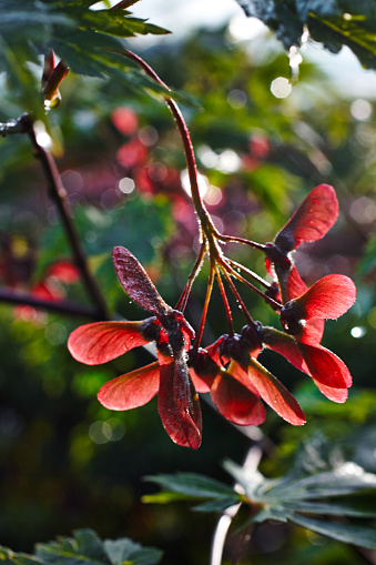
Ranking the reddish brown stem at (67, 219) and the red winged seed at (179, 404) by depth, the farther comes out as the reddish brown stem.
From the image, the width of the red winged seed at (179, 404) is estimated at 0.6 centimeters.
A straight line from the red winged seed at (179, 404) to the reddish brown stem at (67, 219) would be 7.6 centimeters long.
